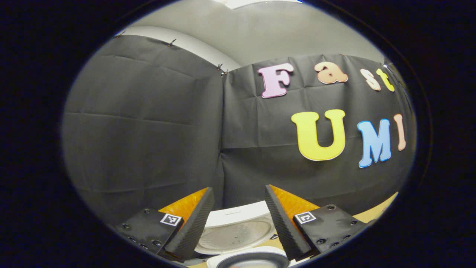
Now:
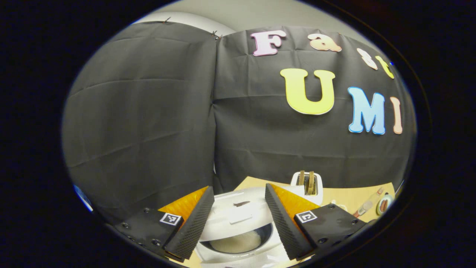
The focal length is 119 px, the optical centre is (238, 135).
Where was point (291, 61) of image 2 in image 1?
[301, 102]
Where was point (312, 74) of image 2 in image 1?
[323, 116]
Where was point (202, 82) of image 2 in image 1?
[209, 127]
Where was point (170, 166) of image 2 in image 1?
hidden
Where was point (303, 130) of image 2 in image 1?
[315, 176]
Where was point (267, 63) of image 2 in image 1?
[276, 106]
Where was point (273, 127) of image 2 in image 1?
[285, 176]
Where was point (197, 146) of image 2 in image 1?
hidden
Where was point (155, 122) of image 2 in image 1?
[160, 170]
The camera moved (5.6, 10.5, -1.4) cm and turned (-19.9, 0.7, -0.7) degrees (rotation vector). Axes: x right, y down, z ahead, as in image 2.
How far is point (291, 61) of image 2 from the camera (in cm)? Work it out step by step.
Same point in image 1: (301, 102)
Lens distortion: too large to triangulate
Depth: about 57.2 cm
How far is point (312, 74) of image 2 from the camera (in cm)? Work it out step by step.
Same point in image 1: (323, 116)
Lens distortion: too large to triangulate
Depth: about 52.6 cm
